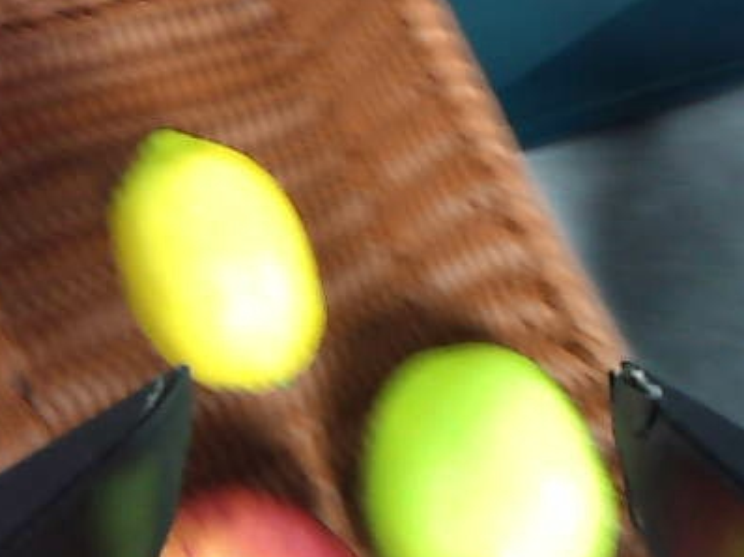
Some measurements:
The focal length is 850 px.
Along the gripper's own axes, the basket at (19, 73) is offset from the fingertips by 0.130 m to the left, 0.018 m up and 0.172 m forward.
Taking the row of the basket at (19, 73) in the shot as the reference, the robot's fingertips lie below it.
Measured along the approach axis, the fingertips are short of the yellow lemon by 0.102 m.
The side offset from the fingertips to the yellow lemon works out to 0.052 m to the left.
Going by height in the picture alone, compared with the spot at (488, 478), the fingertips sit higher.
